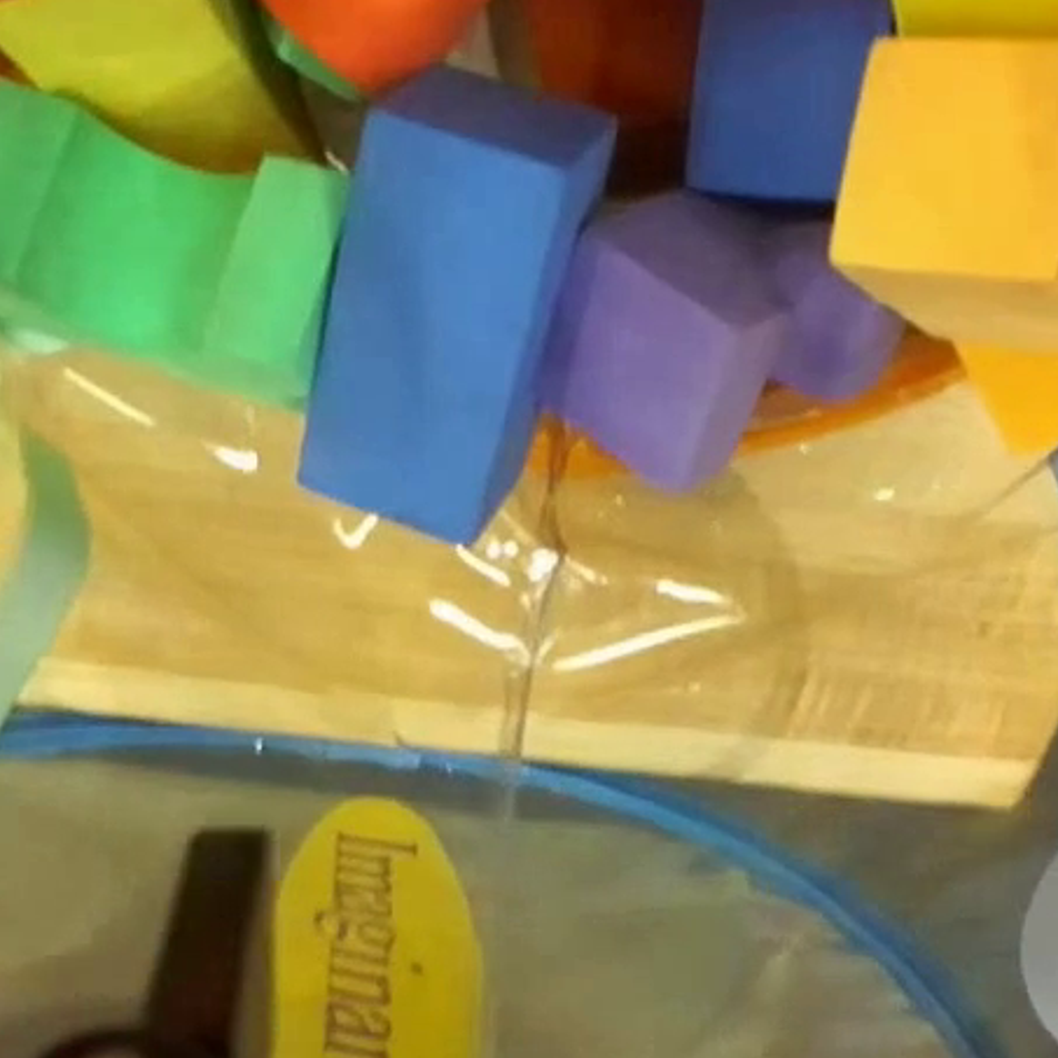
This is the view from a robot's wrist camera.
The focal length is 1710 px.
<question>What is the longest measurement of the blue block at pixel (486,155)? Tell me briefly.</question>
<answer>Taking its longest dimension, the blue block at pixel (486,155) measures about 3.2 inches.</answer>
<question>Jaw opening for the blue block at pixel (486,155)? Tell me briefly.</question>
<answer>Side to side, the width of the blue block at pixel (486,155) is about 1.6 inches.</answer>
